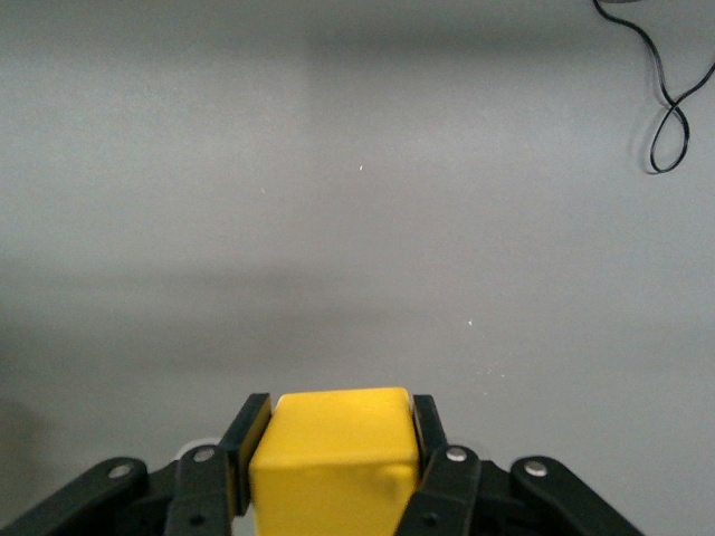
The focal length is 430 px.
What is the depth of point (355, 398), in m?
0.154
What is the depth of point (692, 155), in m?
0.486
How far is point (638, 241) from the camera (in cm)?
51.2
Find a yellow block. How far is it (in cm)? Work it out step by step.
Pixel: (333, 469)
Edges: (250, 461), (417, 461)
Size in the image = 417 - 250 = 167 px
Actual size ≈ 4.7 cm
Distance from the camera = focal length × actual size / size in the image = 430 × 4.7 / 167 = 12.1 cm
